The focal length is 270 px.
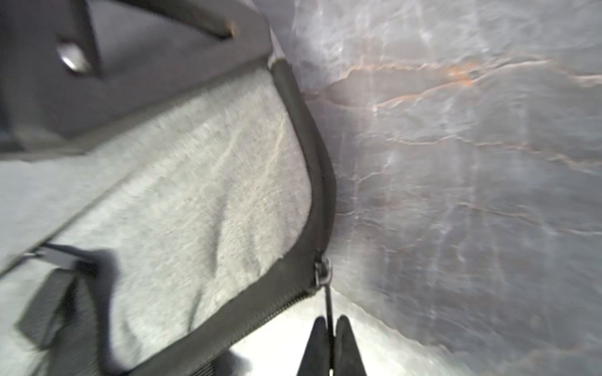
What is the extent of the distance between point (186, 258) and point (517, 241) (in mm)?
122

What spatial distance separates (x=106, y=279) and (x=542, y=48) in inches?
6.83

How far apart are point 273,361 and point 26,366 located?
3.38 inches

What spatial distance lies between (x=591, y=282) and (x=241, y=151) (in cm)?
12.9

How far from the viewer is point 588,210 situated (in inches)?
3.22

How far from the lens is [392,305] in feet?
0.35

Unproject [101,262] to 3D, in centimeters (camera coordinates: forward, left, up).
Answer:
(10.2, 7.0, -2.5)

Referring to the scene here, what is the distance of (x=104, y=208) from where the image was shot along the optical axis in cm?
10.1

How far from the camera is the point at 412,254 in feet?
0.34

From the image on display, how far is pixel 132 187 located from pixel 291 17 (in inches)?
3.91

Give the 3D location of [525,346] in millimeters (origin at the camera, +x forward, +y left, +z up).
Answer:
(88, -79, -52)

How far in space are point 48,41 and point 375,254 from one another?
0.11m

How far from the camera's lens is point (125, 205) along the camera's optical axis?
0.329 ft

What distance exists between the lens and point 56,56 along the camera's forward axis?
66mm

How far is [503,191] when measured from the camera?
0.09m

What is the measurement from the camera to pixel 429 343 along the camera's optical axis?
101 millimetres

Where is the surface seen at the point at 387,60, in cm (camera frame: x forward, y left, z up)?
(11.1, -3.7, 5.1)

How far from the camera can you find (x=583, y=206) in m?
0.08
